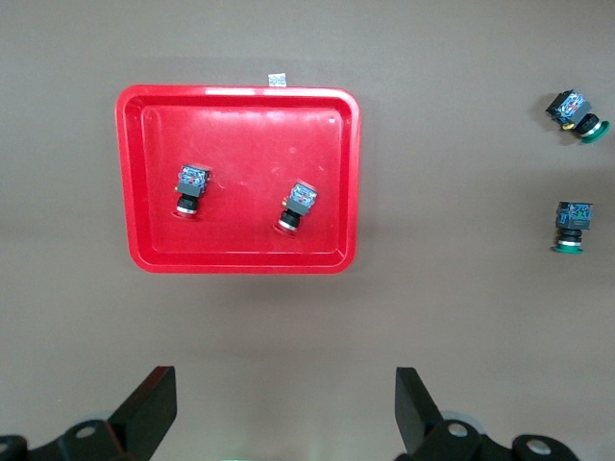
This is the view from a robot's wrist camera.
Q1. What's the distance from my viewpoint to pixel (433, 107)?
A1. 21 in.

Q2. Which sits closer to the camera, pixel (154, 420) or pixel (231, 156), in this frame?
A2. Pixel (154, 420).

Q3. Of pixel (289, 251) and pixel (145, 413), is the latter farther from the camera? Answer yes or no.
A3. No.

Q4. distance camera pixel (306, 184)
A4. 21 in.

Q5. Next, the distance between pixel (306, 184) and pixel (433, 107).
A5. 8 in.

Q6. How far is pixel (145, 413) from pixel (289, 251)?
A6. 18 in.

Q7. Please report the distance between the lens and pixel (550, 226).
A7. 23 in.

